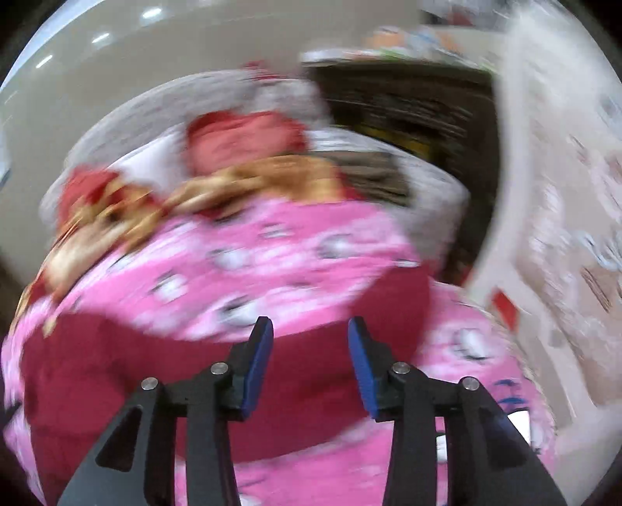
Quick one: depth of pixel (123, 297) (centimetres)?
around 24.5cm
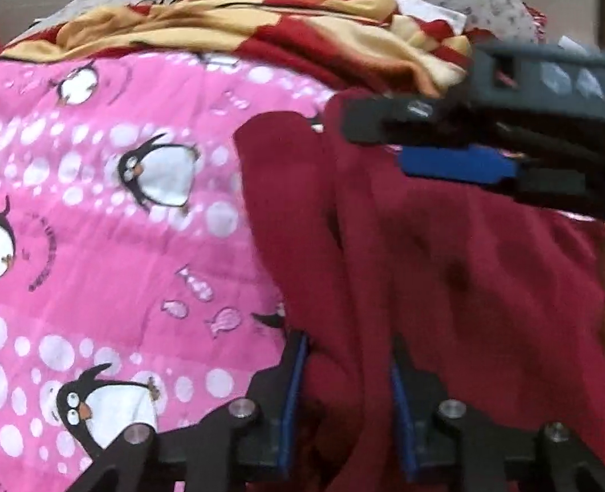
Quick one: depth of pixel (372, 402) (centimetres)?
around 9.4cm
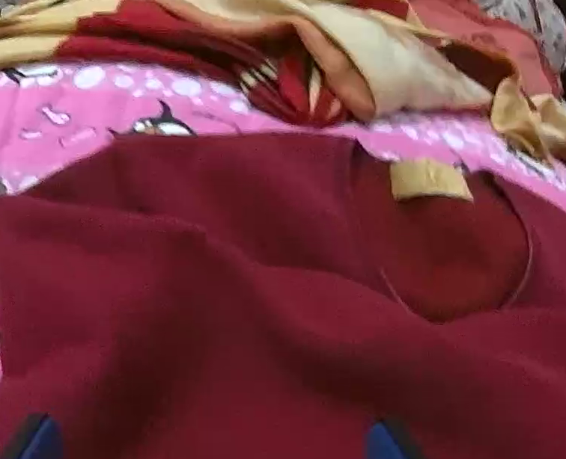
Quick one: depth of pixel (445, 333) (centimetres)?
around 17.4cm
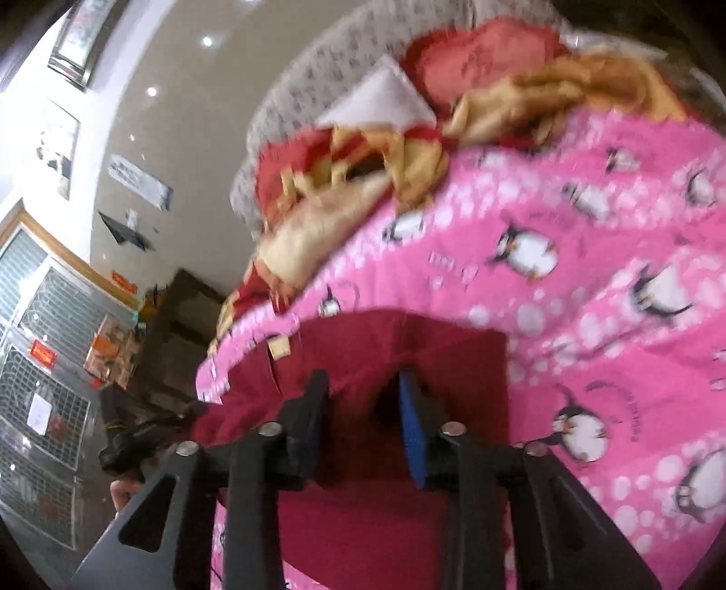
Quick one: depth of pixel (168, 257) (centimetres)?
around 156.2cm
